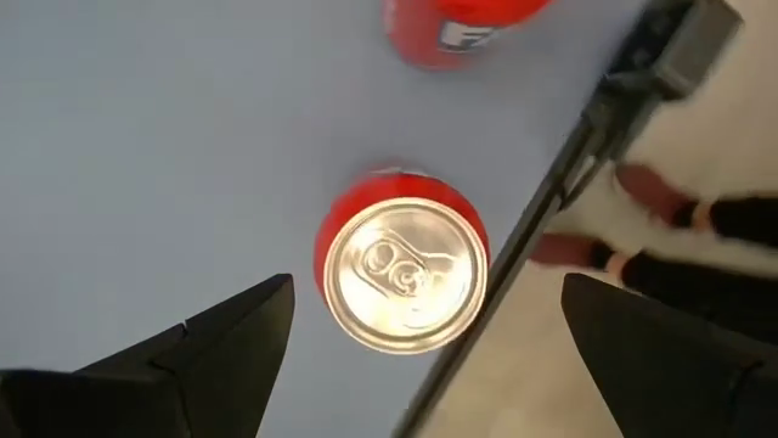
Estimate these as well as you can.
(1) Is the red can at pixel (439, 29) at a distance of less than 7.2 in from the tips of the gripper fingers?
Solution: yes
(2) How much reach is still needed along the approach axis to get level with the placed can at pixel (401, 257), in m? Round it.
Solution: approximately 0.02 m
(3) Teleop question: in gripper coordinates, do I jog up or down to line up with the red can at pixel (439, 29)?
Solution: up
